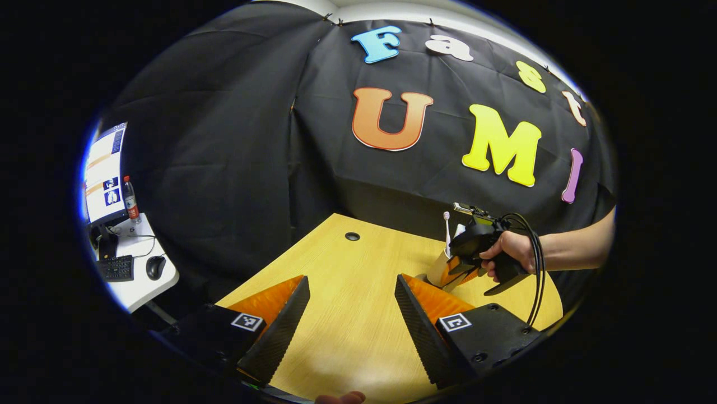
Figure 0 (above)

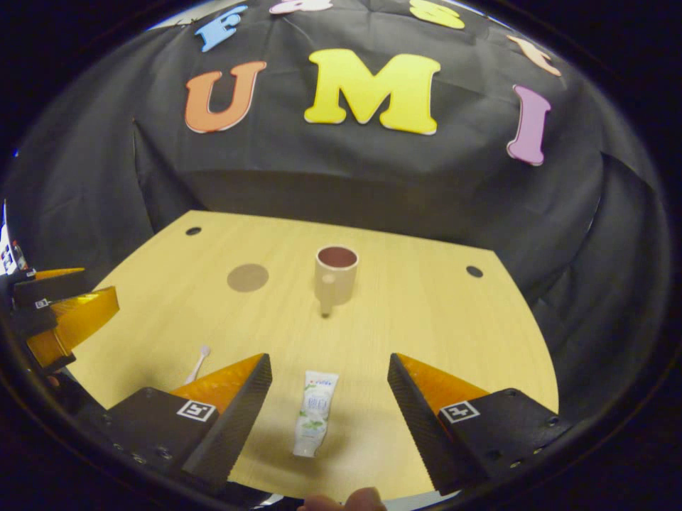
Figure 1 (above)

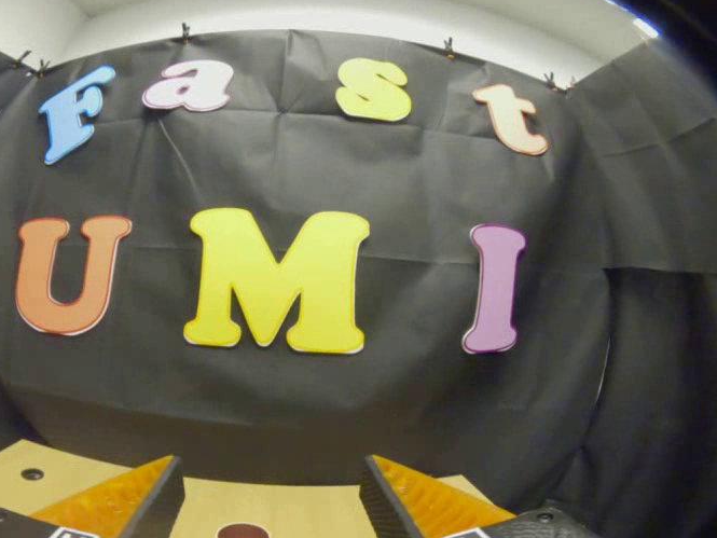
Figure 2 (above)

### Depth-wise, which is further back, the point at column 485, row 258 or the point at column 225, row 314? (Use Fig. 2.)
the point at column 485, row 258

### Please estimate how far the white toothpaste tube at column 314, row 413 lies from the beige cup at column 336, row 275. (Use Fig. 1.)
~10.2 inches

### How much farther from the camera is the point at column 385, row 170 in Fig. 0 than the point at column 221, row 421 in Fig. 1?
23.6 inches

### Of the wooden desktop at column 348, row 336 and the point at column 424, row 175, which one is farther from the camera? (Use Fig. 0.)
the point at column 424, row 175

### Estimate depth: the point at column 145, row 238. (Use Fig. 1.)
~27.3 inches

